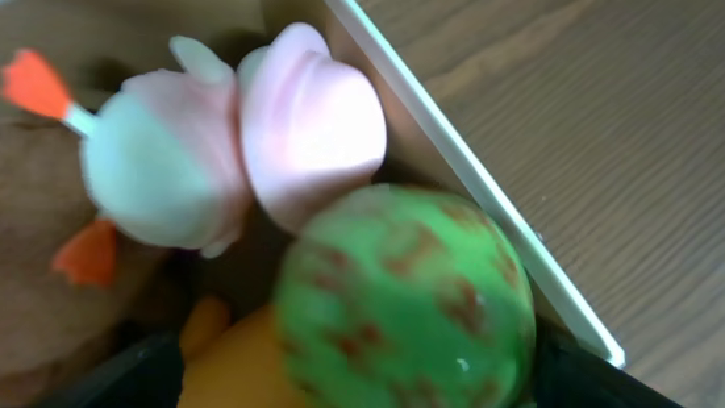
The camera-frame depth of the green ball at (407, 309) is 3.4 in.
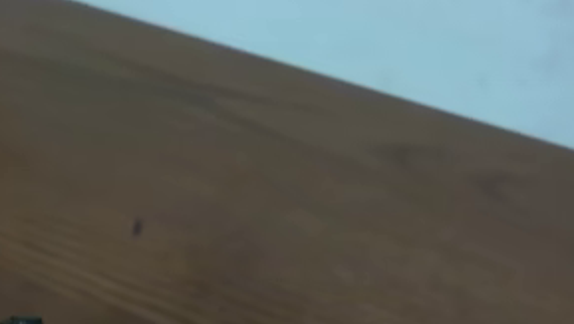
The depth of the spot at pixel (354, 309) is 17.4 in.
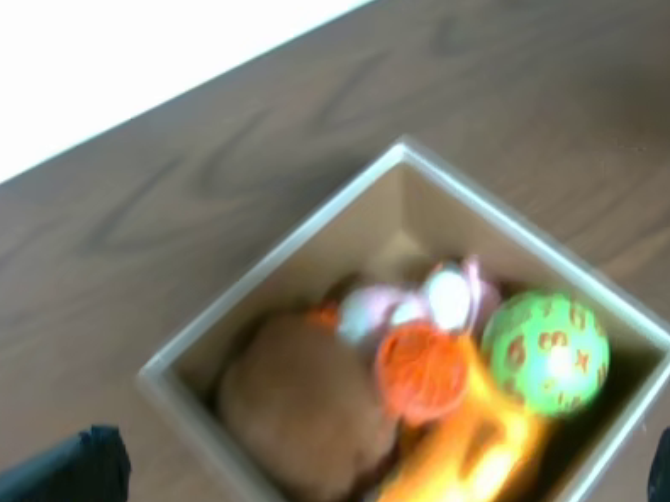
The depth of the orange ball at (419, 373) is 11.3 in.
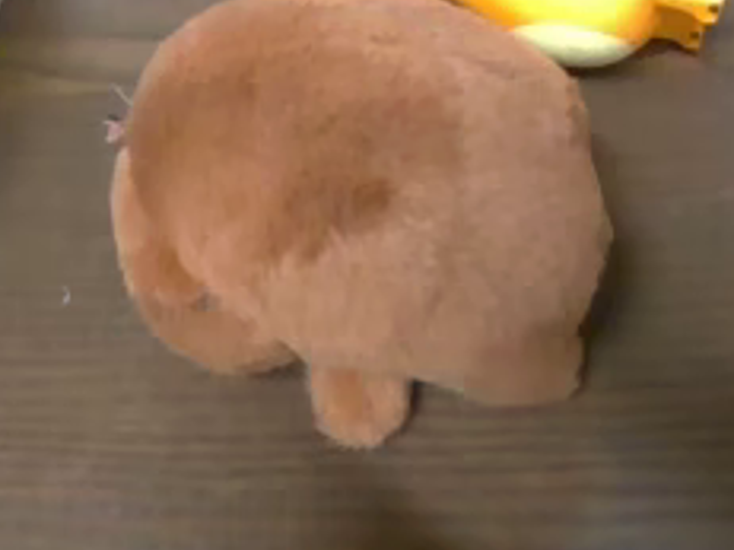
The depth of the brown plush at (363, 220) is 7.4 in.
